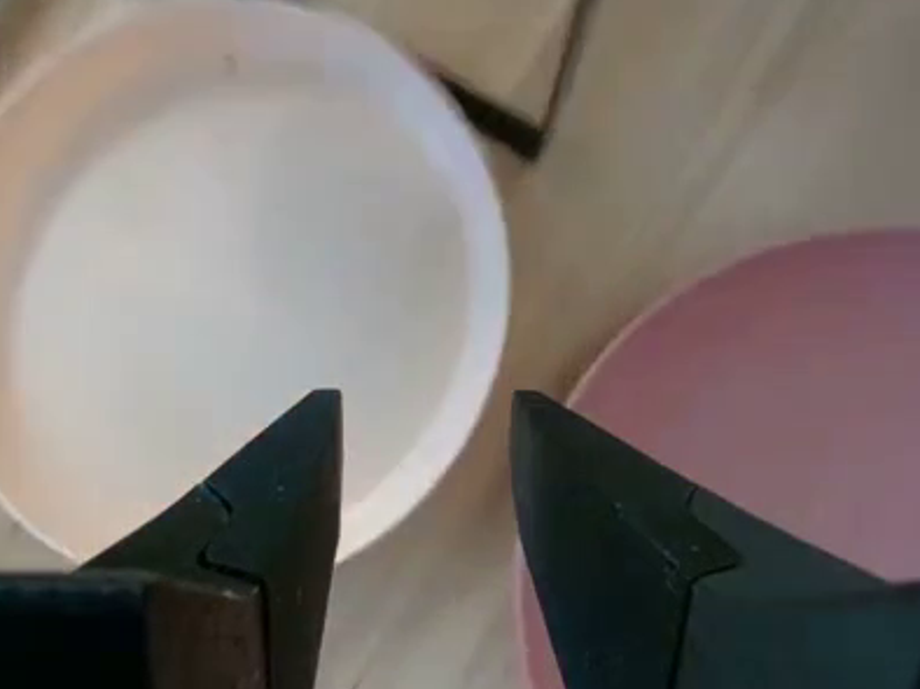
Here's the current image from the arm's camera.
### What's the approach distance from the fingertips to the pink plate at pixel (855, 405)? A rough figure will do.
Approx. 10 cm

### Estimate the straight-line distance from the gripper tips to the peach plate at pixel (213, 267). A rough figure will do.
Approx. 16 cm

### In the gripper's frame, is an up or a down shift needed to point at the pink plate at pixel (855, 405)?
Down

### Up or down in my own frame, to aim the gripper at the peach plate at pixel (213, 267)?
Down

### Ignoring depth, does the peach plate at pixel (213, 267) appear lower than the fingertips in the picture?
No

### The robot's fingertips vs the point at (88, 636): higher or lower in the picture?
Higher

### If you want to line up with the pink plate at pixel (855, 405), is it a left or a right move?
Right

